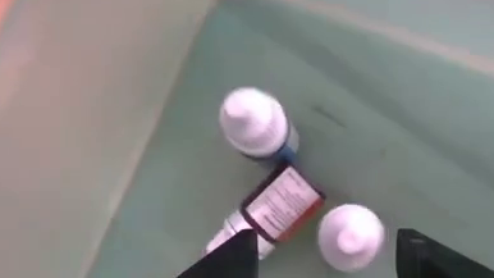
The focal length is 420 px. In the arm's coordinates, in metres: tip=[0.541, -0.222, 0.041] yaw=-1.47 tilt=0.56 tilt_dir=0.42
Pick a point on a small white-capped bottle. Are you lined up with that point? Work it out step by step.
Small white-capped bottle: at (352, 229)
Going straight down, the gripper lands at: (329, 244)
Error right in the image ≈ 0.005 m
Error up in the image ≈ 0.003 m
Image right, in the arm's axes = (cos(yaw), sin(yaw)) = (cos(-1.47), sin(-1.47)) = (0.101, -0.995)
Image up, in the arm's axes = (-sin(yaw), cos(yaw)) = (0.995, 0.101)
Move = error right × image right + error up × image up = 0.005 × (0.101, -0.995) + 0.003 × (0.995, 0.101) = (0.003, -0.005) m
Target = tip + move = (0.541, -0.222) + (0.003, -0.005) = (0.544, -0.227) m
Length of the move = √(0.003² + (-0.005)²) = 0.006 m
Lined up (within 0.02 m)? 0.006 < 0.02, so yes
